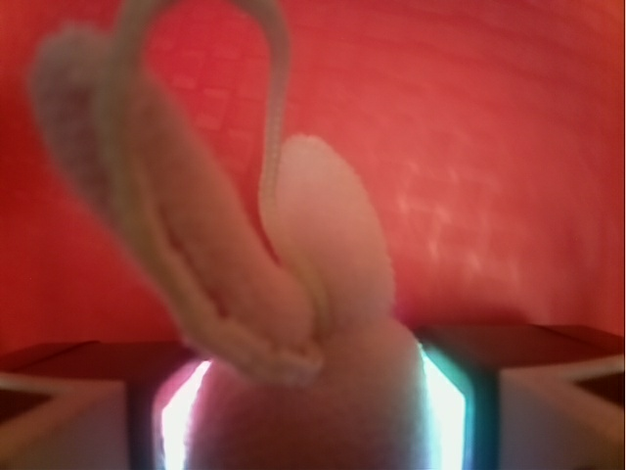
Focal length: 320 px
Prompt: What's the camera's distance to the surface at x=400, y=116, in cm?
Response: Somewhere near 9.4cm.

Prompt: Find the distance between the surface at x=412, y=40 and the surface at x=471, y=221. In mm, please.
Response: The distance is about 57mm.

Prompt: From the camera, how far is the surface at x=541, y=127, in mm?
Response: That's 91mm.

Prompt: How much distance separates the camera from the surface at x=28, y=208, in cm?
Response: Maybe 9.9cm.

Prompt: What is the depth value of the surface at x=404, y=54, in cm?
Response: Estimated at 9.4cm.

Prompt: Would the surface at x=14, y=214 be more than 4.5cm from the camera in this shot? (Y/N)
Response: Y

